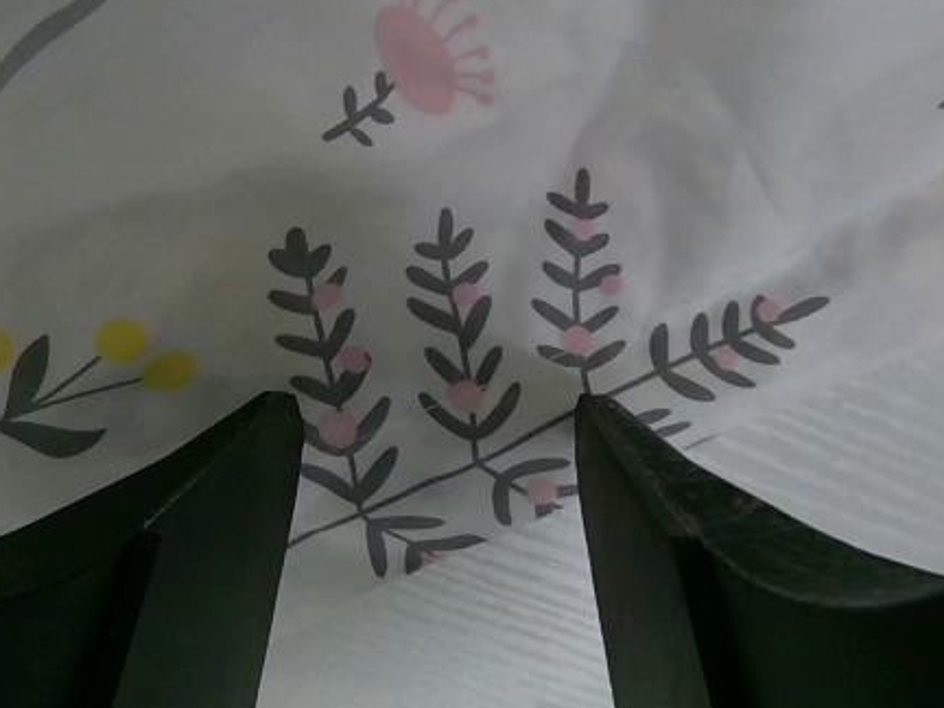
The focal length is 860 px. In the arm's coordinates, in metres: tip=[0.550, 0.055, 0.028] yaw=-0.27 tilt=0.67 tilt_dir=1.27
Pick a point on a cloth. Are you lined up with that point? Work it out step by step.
Cloth: pixel (438, 108)
Where the gripper would land if lowered straight down: (431, 404)
Offset right in the image ≈ 0.001 m
Offset up in the image ≈ 0.051 m
Image right, in the arm's axes = (cos(yaw), sin(yaw)) = (cos(-0.27), sin(-0.27)) = (0.964, -0.267)
Image up, in the arm's axes = (-sin(yaw), cos(yaw)) = (0.267, 0.964)
Move = offset right × image right + offset up × image up = 0.001 × (0.964, -0.267) + 0.051 × (0.267, 0.964) = (0.015, 0.049) m
Goal = tip + move = (0.550, 0.055) + (0.015, 0.049) = (0.565, 0.104) m
Length of the move = √(0.015² + 0.049²) = 0.051 m
Lined up (within 0.02 m)? 0.051 ≥ 0.02, so no
